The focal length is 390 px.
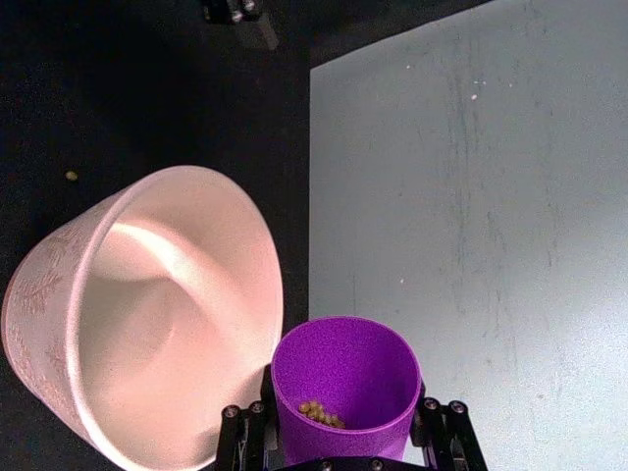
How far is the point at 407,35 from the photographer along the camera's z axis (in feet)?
2.471

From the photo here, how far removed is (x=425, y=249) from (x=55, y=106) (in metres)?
0.596

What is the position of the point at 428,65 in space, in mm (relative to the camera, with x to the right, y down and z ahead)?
(218, -324, 728)

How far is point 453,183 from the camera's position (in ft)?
2.228

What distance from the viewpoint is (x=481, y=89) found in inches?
26.83

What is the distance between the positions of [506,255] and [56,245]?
636 millimetres

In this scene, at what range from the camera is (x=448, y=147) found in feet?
2.267

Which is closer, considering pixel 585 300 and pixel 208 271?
pixel 208 271

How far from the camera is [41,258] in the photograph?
6.14 inches

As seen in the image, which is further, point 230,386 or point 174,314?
point 174,314

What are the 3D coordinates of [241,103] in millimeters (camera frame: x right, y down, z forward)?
(-65, -120, 350)

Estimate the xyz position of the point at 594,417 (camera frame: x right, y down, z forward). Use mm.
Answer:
(407, 263, 555)

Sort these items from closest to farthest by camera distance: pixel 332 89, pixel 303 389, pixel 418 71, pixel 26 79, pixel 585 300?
pixel 303 389, pixel 26 79, pixel 585 300, pixel 418 71, pixel 332 89

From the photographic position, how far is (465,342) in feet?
2.093

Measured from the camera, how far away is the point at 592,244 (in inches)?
22.96

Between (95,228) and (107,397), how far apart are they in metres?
0.108

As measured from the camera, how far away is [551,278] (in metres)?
0.599

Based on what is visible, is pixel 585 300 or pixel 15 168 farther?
pixel 585 300

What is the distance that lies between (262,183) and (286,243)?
0.069 m

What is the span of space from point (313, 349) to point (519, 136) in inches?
25.01

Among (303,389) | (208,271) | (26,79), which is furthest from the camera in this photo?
(208,271)

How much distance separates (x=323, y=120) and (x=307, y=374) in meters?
0.714

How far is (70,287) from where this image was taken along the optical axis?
12.6cm
